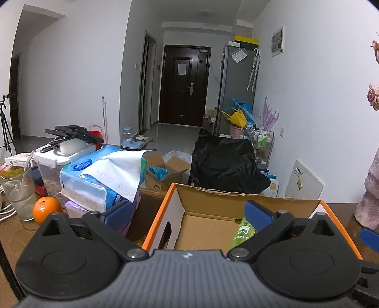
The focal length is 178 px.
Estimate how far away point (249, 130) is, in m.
1.928
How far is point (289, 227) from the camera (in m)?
0.081
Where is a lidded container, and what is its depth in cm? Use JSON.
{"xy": [55, 165], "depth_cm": 24.8}
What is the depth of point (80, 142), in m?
0.297
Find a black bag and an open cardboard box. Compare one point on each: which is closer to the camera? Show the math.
Black bag: pixel (224, 163), depth ≈ 136.4 cm
Open cardboard box: pixel (236, 196), depth ≈ 32.7 cm
Depths: 32.7 < 136.4
Answer: open cardboard box
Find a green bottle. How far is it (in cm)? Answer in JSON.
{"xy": [244, 230], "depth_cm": 27.7}
